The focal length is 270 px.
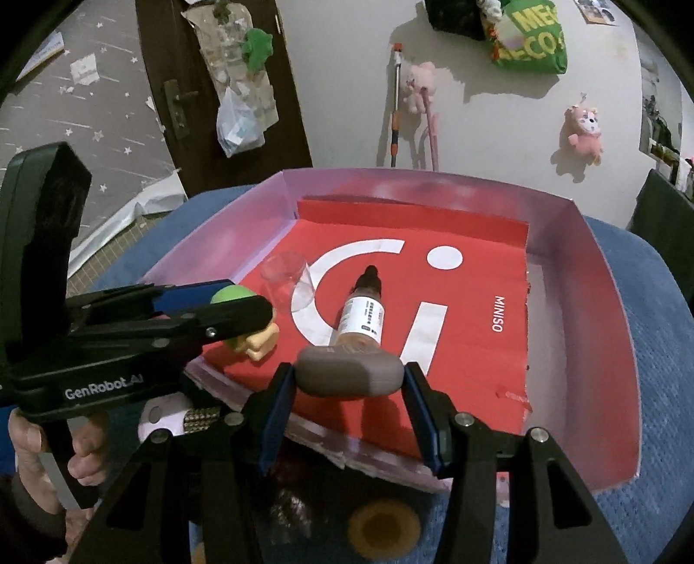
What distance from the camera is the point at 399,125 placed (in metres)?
1.040

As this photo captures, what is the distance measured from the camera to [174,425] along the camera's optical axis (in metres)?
0.131

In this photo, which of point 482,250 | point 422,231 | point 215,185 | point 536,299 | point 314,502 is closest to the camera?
point 314,502

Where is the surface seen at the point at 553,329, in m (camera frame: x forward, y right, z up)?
(0.155, 0.155, -0.021)

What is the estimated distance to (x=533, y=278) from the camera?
0.637 ft

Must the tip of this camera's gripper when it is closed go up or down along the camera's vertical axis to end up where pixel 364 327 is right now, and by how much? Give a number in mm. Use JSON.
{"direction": "up", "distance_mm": 21}

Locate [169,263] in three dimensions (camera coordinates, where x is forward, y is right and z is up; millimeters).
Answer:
(190, -153, 33)

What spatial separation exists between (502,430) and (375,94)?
54.08 inches

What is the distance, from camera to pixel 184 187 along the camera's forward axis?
0.783 meters

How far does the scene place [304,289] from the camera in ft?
0.675

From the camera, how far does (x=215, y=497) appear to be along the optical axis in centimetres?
4.2

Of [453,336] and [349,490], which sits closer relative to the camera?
[349,490]

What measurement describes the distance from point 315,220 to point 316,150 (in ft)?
4.386

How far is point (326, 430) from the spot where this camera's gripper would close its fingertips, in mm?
37

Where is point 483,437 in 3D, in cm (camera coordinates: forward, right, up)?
(6.2, 3.9, -3.9)

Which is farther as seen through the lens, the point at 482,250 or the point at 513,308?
the point at 482,250

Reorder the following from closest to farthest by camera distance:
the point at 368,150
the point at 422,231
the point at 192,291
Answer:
the point at 192,291, the point at 422,231, the point at 368,150

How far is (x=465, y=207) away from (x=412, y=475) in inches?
8.75

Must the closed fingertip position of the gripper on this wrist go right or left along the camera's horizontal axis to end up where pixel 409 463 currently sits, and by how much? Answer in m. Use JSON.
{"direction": "right", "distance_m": 0.031}

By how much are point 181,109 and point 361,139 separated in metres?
0.902

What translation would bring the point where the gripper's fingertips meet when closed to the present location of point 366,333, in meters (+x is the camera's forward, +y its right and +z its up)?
(0.025, 0.010, 0.018)

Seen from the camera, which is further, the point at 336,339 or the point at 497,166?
the point at 497,166

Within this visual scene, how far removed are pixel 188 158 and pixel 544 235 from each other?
1.077 metres

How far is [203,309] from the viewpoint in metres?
0.112

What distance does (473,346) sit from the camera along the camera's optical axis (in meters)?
0.160

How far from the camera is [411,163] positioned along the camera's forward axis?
1.180 metres

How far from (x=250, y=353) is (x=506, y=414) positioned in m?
0.154
